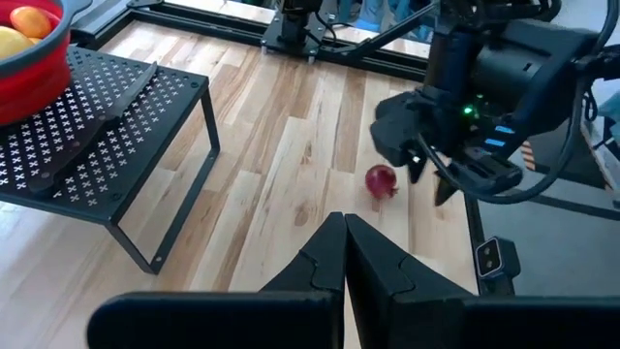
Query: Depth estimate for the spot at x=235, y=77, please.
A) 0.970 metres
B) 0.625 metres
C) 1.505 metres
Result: B)
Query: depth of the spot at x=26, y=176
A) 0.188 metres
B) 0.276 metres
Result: B)
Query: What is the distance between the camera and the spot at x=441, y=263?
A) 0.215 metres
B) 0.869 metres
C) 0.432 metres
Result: C)
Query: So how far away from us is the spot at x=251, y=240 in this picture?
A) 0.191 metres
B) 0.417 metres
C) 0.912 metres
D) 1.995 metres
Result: B)
